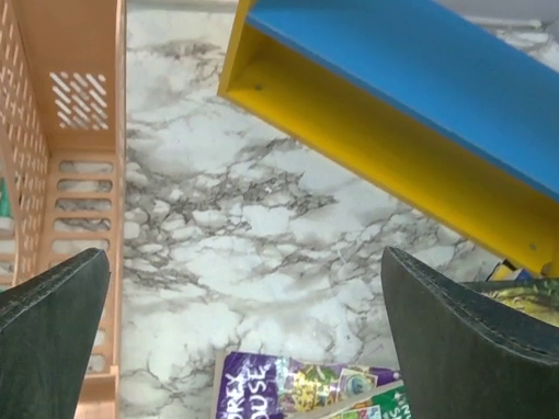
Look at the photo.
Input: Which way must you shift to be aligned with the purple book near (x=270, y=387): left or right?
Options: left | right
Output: right
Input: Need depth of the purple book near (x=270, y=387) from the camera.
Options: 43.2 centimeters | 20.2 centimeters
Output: 43.2 centimeters
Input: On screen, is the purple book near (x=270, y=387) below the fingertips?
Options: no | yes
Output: yes
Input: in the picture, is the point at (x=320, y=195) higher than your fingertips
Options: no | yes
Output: yes
